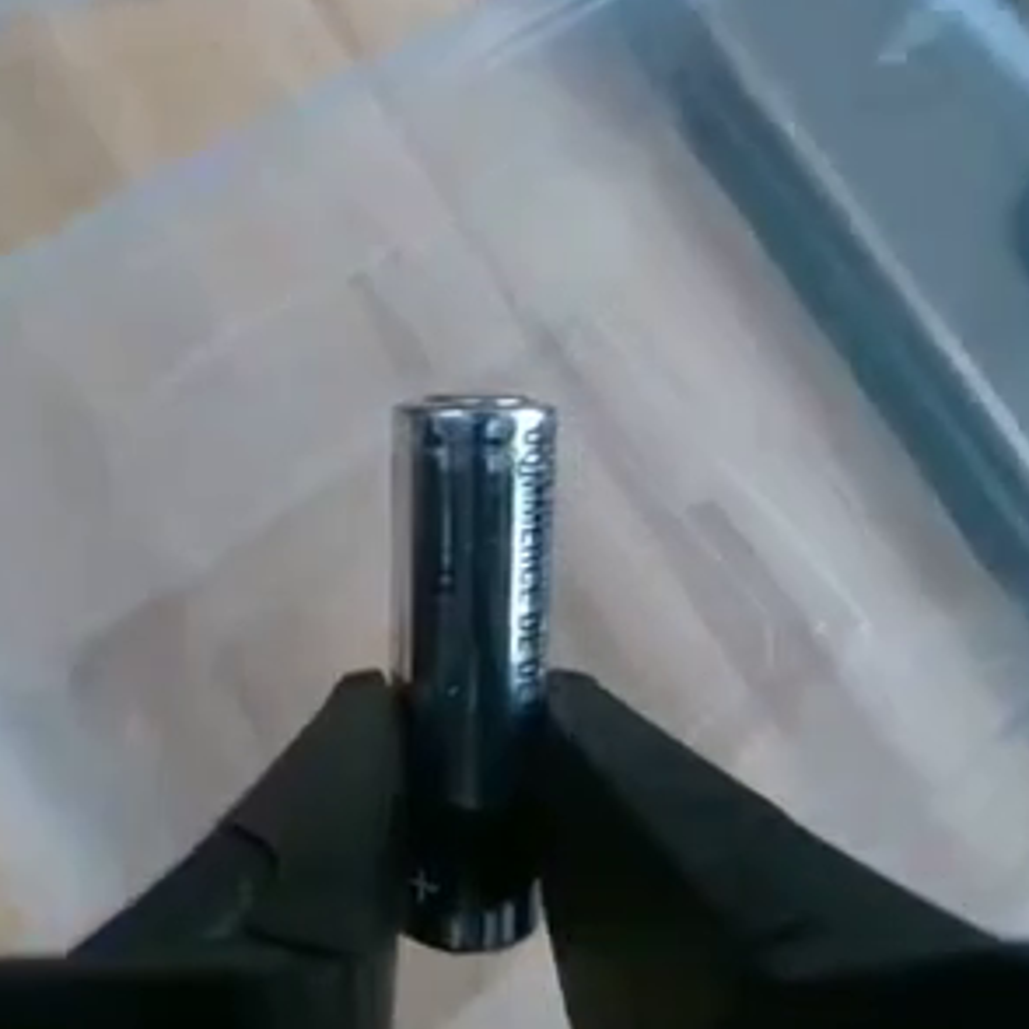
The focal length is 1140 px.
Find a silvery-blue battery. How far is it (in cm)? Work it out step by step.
Position in the image: (474, 442)
Endpoints: (474, 397), (474, 950)
Apparent span = 950 - 397 = 553 px
True span: about 4.8 cm
Distance from the camera = focal length * true span / apparent span = 1140 * 4.8 / 553 = 9.9 cm
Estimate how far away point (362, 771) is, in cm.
8.3
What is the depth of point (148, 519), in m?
0.329
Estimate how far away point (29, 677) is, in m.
0.309
